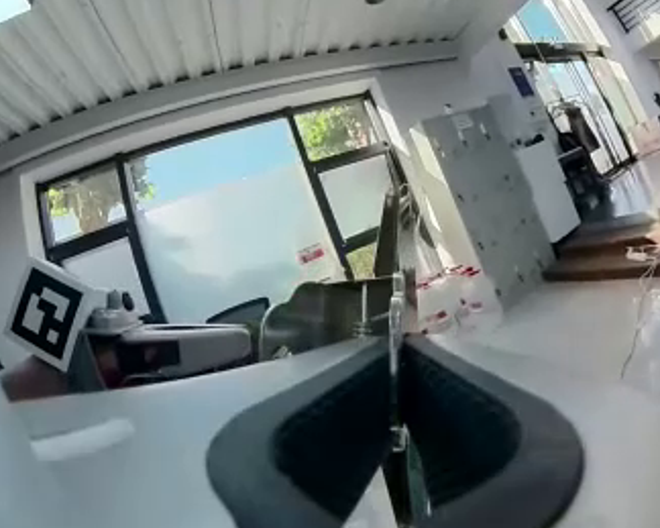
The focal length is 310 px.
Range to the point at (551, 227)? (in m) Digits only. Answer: 2.522
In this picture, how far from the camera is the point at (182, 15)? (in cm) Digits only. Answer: 161.2
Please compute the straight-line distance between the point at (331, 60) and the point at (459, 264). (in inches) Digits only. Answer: 91.6
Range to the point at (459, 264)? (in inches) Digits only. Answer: 106.9
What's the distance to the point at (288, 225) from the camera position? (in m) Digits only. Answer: 2.912
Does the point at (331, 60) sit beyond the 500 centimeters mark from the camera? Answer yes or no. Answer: no
